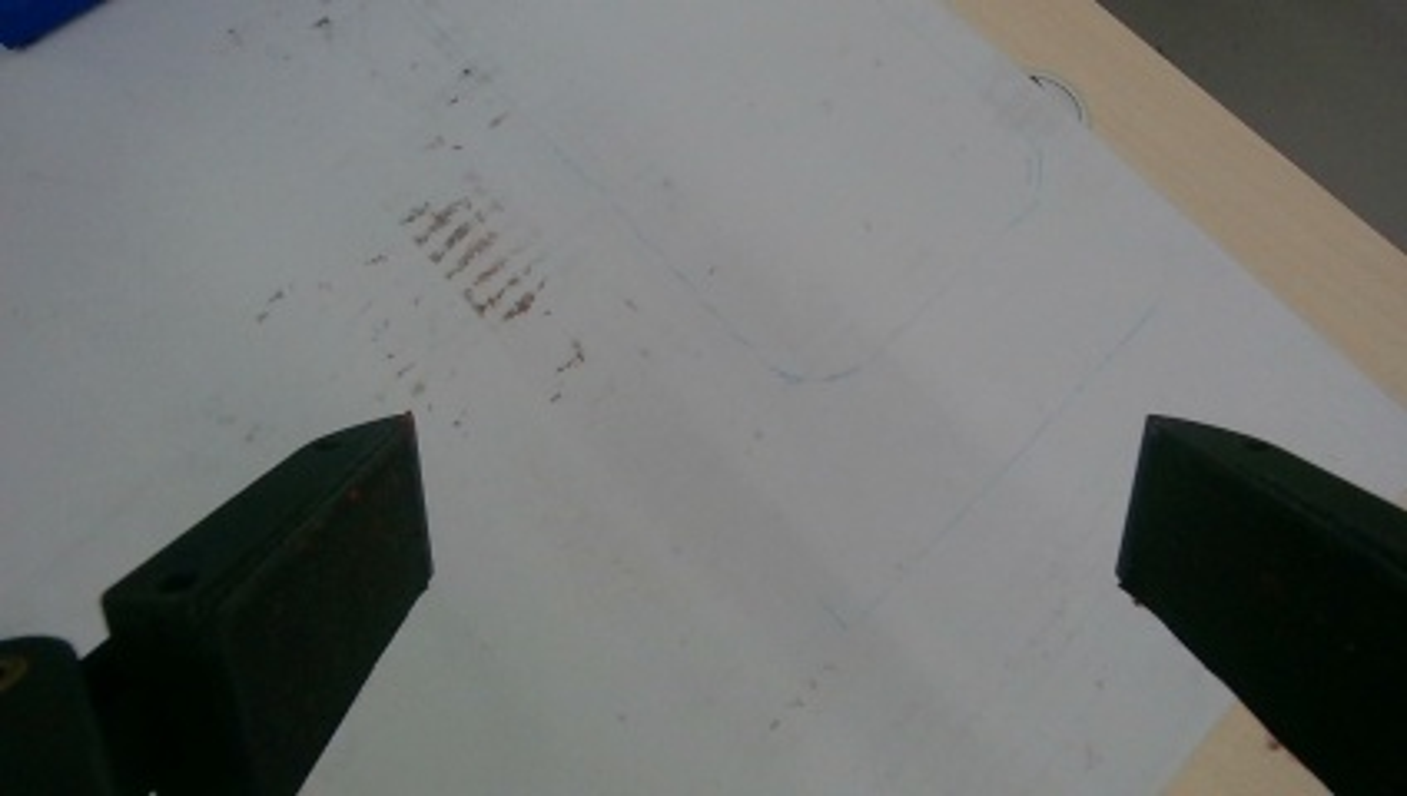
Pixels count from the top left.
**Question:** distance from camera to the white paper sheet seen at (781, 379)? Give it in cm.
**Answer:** Around 30.8 centimetres.

